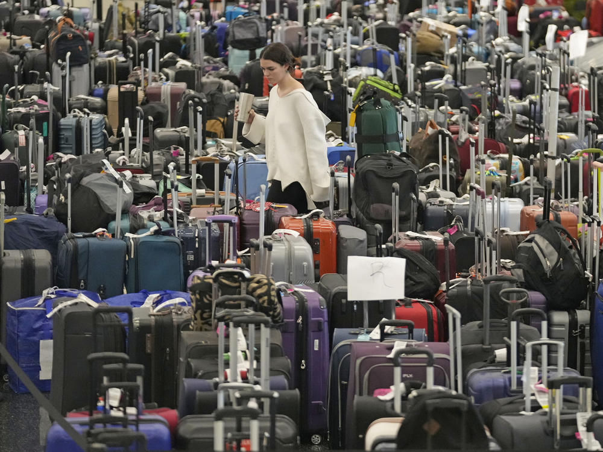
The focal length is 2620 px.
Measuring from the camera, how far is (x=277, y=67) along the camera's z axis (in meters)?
15.1

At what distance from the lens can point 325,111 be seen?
77.8 ft

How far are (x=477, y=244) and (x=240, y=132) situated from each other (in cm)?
972

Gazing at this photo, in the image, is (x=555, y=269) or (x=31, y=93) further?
(x=31, y=93)

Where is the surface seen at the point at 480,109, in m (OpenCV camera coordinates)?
(1.73, -1.12, 25.33)

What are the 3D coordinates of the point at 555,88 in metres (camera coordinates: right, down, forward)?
(1.72, -0.93, 17.77)

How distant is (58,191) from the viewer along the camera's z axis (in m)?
16.0

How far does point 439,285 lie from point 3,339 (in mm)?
2318

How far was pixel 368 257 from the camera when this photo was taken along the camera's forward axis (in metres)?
11.5

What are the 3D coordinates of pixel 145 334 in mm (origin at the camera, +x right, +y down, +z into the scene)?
(-745, 518, 12469)

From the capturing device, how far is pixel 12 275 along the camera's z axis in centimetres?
1377

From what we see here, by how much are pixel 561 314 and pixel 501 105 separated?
12.8 meters

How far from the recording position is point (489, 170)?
19266mm

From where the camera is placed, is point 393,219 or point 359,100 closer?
point 393,219

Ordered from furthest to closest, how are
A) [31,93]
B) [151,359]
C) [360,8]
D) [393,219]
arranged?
[360,8] → [31,93] → [393,219] → [151,359]

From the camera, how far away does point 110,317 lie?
12.1 m

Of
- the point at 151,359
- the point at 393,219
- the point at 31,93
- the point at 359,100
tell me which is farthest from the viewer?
the point at 31,93

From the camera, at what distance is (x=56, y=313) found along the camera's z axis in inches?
485

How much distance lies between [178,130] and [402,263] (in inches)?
410

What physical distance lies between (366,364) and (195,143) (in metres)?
10.6

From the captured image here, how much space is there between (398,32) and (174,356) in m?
19.1

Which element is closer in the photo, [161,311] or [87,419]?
[87,419]

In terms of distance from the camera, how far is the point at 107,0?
3587cm
